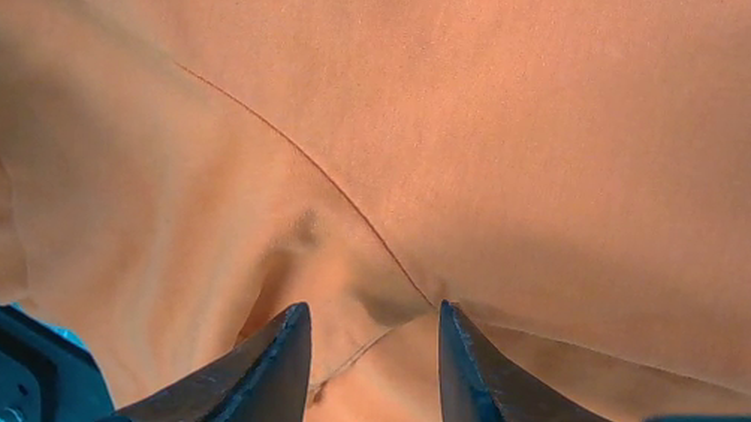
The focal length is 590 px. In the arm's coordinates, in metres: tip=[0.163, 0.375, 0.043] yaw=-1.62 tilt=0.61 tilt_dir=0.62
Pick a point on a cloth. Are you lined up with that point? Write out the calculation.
Cloth: at (501, 87)
Where the gripper would land if it went straight down: (412, 279)
Gap right in the picture ≈ 0.021 m
Gap up in the picture ≈ 0.055 m
Picture right, in the arm's axes = (cos(yaw), sin(yaw)) = (cos(-1.62), sin(-1.62)) = (-0.049, -0.999)
Picture up, in the arm's axes = (-sin(yaw), cos(yaw)) = (0.999, -0.049)
Move = gap right × picture right + gap up × picture up = 0.021 × (-0.049, -0.999) + 0.055 × (0.999, -0.049) = (0.054, -0.024) m
Target = tip + move = (0.163, 0.375) + (0.054, -0.024) = (0.217, 0.351) m
Length of the move = √(0.054² + (-0.024)²) = 0.059 m
Lined up (within 0.02 m)? 0.059 ≥ 0.02, so no
